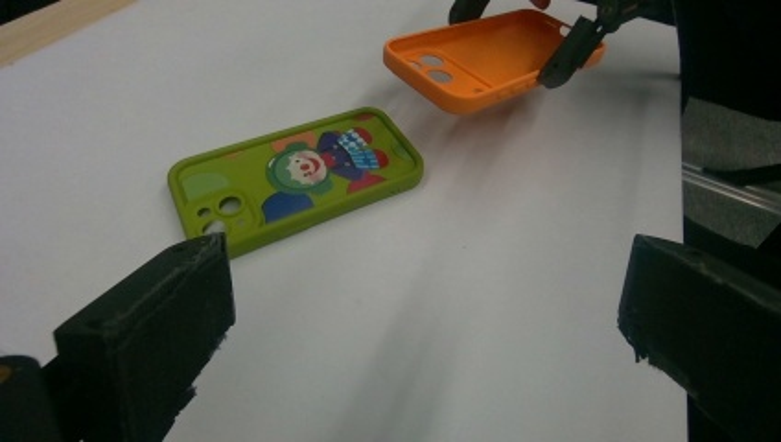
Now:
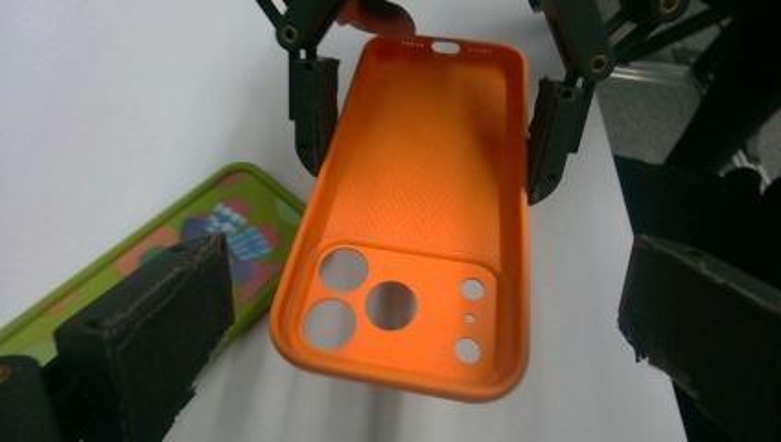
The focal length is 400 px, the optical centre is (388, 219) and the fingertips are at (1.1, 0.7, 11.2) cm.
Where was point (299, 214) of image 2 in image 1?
[405, 151]
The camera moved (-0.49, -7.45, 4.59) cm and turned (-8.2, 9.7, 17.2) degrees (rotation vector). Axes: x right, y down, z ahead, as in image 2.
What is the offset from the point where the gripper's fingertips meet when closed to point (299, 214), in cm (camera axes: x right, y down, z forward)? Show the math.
In image 1: (405, 151)
Lens distortion: small
Without the rotation = (405, 151) rotated by (8.2, -9.7, -17.2) degrees = (306, 98)
Disparity in y = 98 - 214 = -116 px
Pixels from centre = 98 - 219 = -121 px
Depth = (focal length * move down - pixels from centre * move ahead) / disparity = (400 * (-7.45) - (-121) * 4.59) / (-116) = (-2980 - (-555.39)) / (-116) = -2424.61 / (-116) = 20.9 cm
Right of the camera = (x - centre x) * depth / focal length = (299 - 388) * 20.9 / 400 = -4.7 cm
Down from the camera = (y - centre y) * depth / focal length = (214 - 219) * 20.9 / 400 = -0.3 cm
From the fingertips = (right, down, depth) - fingertips = (-4.7, -0.3, 20.9) - (1.1, 0.7, 11.2) = (-5.8, -1.0, 9.7) cm
Between the fingers? no
